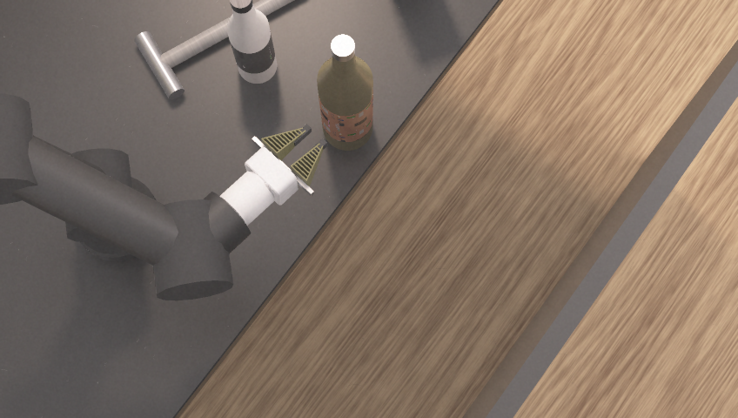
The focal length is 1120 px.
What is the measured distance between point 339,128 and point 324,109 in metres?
0.05

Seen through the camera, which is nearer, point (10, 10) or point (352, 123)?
point (352, 123)

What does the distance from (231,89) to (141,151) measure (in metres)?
0.17

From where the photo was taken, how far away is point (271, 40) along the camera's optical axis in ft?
5.30

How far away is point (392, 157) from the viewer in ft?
8.03

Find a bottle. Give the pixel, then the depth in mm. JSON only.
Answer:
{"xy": [251, 42], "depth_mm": 1567}

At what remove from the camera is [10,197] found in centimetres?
130.5

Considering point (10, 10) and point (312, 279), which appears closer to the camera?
point (10, 10)

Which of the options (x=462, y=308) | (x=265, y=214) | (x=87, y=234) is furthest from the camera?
(x=462, y=308)

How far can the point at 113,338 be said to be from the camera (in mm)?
1603

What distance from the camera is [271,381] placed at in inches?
91.29

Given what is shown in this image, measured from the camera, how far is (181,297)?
1.40m

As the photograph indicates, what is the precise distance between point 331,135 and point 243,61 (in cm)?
16.7

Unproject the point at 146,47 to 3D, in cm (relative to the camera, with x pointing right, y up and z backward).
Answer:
(-33.7, 24.5, -169.5)

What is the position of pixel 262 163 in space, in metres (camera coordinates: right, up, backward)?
(-0.134, 0.057, -1.406)

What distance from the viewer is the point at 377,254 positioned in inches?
94.10

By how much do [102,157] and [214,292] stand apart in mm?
253

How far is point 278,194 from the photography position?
4.579 ft
